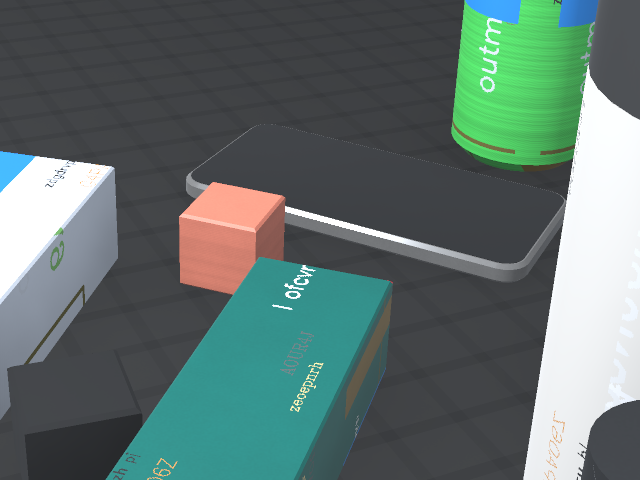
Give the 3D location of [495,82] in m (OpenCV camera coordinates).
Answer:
(0.075, -0.067, 0.535)

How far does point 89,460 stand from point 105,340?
87mm

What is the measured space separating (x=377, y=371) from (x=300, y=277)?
0.128ft

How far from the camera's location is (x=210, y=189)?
463 millimetres

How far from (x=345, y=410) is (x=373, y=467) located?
0.025 m

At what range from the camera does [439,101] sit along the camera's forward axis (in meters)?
0.622

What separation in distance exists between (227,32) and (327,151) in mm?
176

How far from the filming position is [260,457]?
32.1 centimetres

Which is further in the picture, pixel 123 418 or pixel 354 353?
pixel 354 353

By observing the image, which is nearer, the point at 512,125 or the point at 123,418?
the point at 123,418

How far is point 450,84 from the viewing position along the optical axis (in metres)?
0.642

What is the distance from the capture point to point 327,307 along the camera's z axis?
0.385 metres

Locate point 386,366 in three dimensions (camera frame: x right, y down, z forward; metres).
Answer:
(0.022, 0.042, 0.420)

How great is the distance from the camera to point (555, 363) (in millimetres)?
272

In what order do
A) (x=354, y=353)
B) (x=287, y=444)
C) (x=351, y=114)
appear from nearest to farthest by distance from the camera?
(x=287, y=444), (x=354, y=353), (x=351, y=114)

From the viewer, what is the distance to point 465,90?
1.806 feet

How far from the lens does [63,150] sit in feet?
1.820

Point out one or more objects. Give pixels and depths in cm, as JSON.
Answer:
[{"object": "cube", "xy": [229, 236], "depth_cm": 44.3}]
